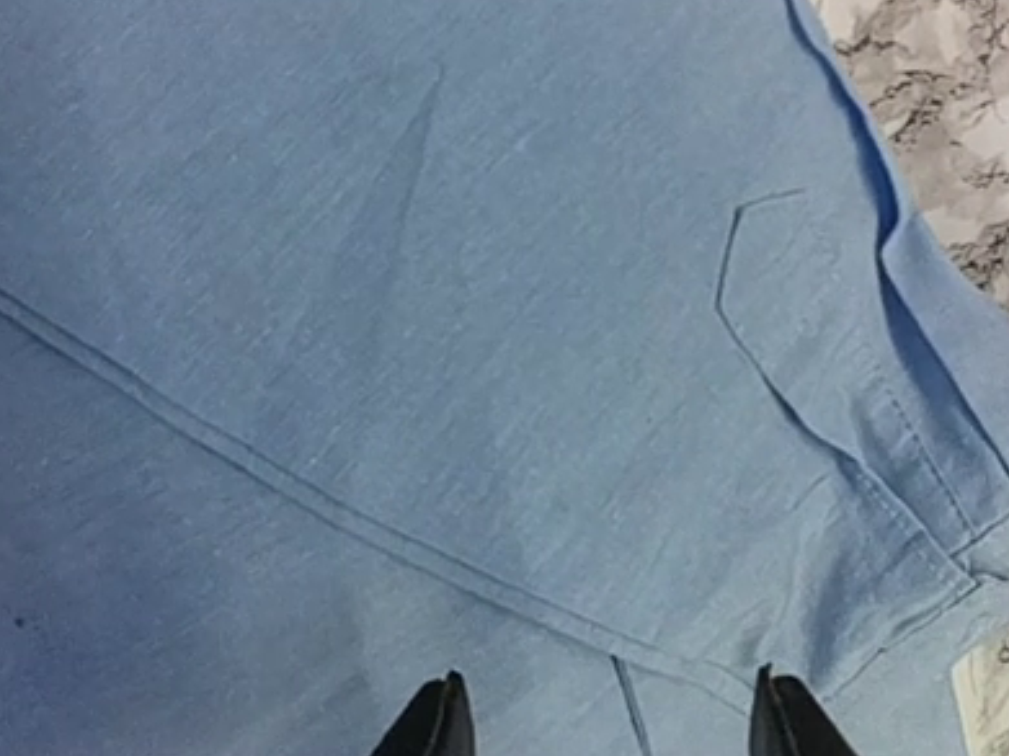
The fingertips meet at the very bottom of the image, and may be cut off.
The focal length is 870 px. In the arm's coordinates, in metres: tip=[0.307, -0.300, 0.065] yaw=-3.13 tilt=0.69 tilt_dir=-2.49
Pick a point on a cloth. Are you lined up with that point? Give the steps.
Cloth: at (279, 96)
Going straight down, the gripper lands at: (434, 575)
Offset right in the picture ≈ -0.022 m
Offset up in the picture ≈ 0.078 m
Picture right, in the arm's axes = (cos(yaw), sin(yaw)) = (cos(-3.13), sin(-3.13)) = (-1.000, -0.012)
Picture up, in the arm's axes = (-sin(yaw), cos(yaw)) = (0.012, -1.000)
Move = offset right * picture right + offset up * picture up = -0.022 * (-1.000, -0.012) + 0.078 * (0.012, -1.000) = (0.023, -0.078) m
Goal = tip + move = (0.307, -0.300) + (0.023, -0.078) = (0.330, -0.378) m
Length of the move = sqrt(0.023^2 + (-0.078)^2) = 0.081 m
Lined up (within 0.02 m)? 0.081 >= 0.02, so no
